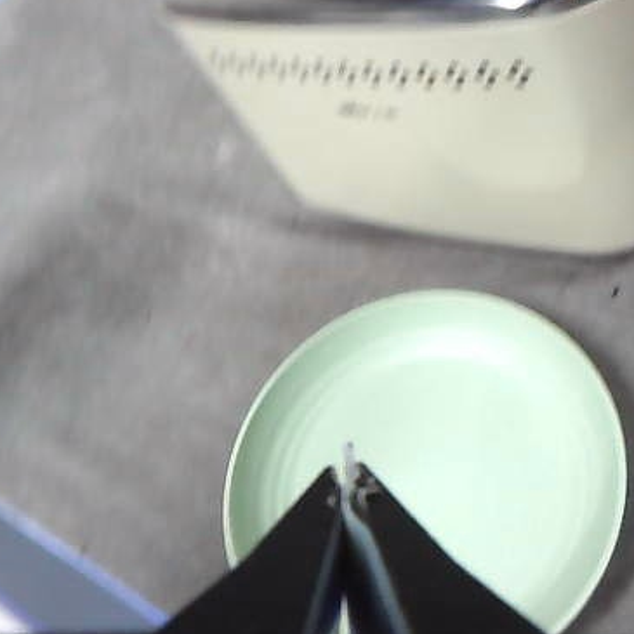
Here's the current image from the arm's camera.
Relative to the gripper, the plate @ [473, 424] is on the right.
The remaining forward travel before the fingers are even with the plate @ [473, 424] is 9.5 inches.
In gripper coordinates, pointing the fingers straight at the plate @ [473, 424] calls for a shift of 2.6 inches right and 4.5 inches down.
